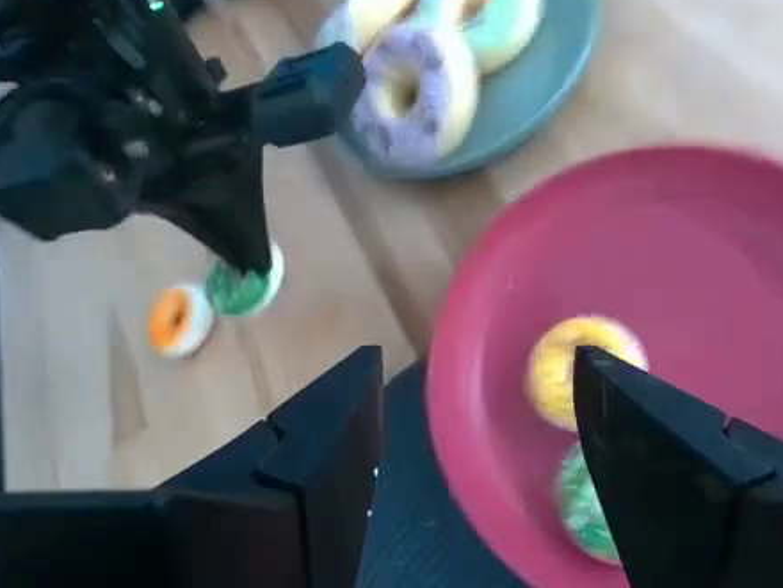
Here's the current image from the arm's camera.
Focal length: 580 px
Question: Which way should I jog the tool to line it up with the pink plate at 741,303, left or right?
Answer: With the gripper as reference, the pink plate at 741,303 sits to the right.

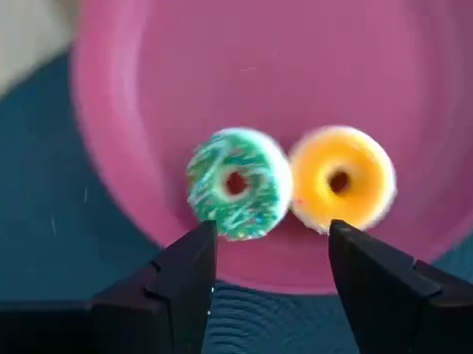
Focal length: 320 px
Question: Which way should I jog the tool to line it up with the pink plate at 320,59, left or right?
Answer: With the gripper as reference, the pink plate at 320,59 sits to the right.

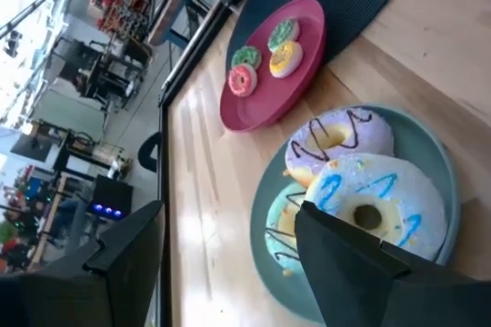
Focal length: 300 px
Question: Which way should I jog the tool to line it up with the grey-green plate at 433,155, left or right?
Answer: With the gripper as reference, the grey-green plate at 433,155 sits to the right.

